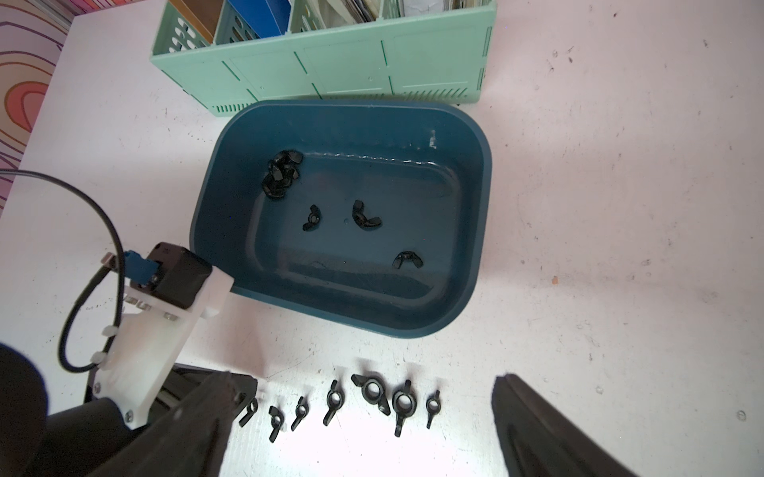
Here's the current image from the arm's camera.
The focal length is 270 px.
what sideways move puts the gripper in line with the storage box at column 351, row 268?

Left: 0.020 meters

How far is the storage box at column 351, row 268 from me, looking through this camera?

0.264 meters

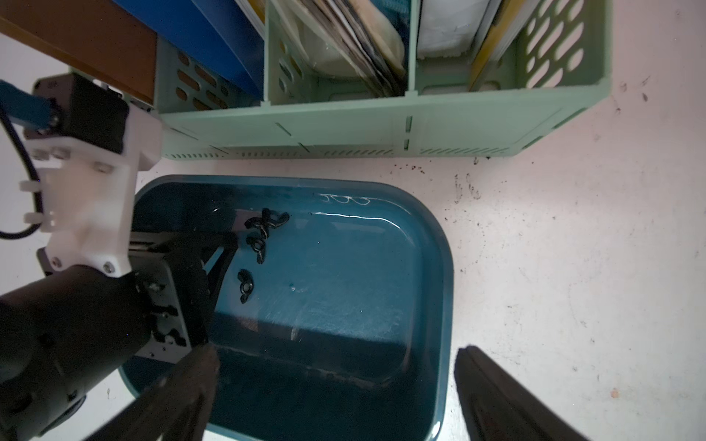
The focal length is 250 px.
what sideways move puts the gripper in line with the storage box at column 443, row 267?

Right: 0.057 meters

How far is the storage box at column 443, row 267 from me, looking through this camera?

0.139 meters

